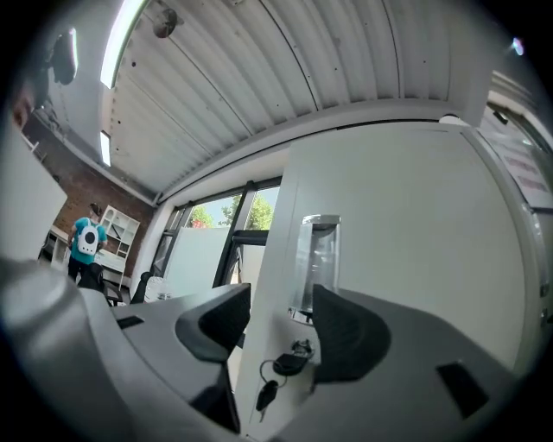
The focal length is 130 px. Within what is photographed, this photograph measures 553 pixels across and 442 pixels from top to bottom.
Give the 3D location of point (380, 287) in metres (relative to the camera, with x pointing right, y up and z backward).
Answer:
(0.081, -0.053, -0.082)

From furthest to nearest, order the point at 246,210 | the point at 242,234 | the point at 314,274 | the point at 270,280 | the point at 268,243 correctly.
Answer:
the point at 246,210 → the point at 242,234 → the point at 268,243 → the point at 270,280 → the point at 314,274

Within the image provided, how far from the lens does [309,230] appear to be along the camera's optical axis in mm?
135

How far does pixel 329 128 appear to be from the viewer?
875 mm

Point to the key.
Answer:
(294, 356)

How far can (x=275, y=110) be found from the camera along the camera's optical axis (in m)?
1.00

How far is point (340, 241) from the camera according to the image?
116 millimetres

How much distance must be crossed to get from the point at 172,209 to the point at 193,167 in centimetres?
166.2

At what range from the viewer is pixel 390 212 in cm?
10.1

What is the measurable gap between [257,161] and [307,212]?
1.25 meters

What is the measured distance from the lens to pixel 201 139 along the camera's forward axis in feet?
4.48

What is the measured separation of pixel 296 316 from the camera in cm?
10.1

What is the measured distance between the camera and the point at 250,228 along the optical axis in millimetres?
1339

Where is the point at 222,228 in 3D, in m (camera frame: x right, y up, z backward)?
(-0.692, -0.090, -1.540)

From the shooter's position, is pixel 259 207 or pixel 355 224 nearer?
pixel 355 224

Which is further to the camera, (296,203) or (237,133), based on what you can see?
(237,133)

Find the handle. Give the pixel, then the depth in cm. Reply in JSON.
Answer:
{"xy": [315, 259], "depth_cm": 11.9}

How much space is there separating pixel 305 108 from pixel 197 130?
1265mm

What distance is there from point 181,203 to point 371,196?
11.147ft
